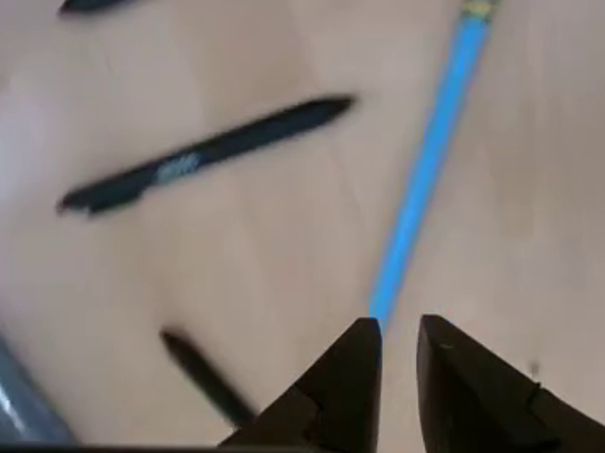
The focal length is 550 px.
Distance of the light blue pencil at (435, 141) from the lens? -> about 6.7 inches
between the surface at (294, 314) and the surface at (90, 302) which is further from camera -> the surface at (90, 302)
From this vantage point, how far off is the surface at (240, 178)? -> about 8.3 inches
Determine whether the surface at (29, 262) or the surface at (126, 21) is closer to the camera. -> the surface at (126, 21)
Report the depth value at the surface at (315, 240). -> about 8.0 inches
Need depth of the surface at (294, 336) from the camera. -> about 8.6 inches
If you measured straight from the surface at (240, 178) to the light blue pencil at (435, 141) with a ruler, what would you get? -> about 3.0 inches
